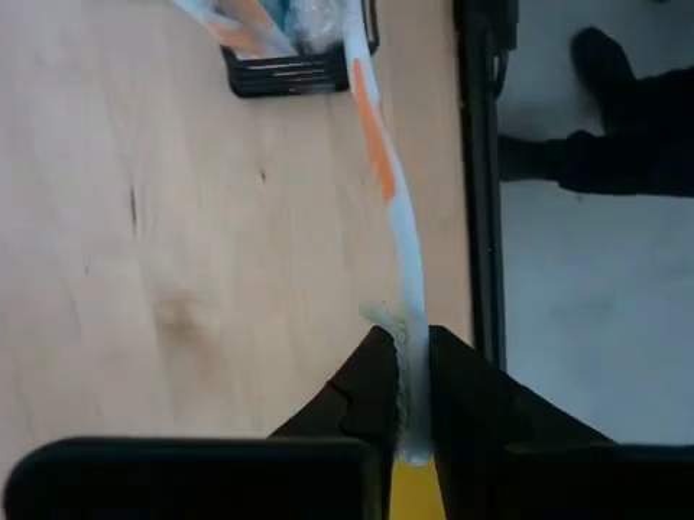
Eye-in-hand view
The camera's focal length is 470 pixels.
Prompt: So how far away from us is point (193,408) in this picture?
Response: Estimated at 353 mm.

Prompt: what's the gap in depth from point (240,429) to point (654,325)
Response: Just about 1011 mm.

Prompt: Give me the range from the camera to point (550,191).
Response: Depth: 1236 mm.

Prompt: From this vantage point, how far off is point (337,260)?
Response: That's 352 mm.

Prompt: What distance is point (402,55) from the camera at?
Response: 333 mm from the camera.

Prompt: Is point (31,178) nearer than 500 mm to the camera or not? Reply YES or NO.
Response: YES

